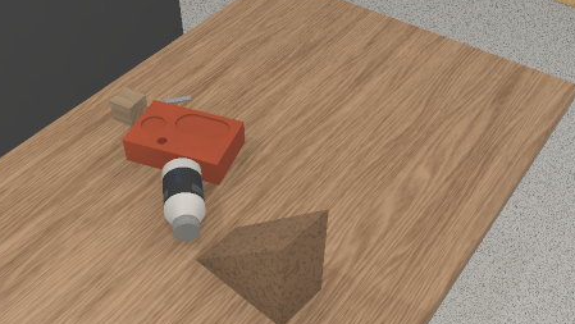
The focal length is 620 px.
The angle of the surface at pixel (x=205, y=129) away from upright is 89°.
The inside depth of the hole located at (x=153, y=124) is 0.3 centimeters.
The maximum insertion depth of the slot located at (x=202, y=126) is 0.3 centimeters.
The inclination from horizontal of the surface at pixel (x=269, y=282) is 90°.
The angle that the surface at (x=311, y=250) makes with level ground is 90°.
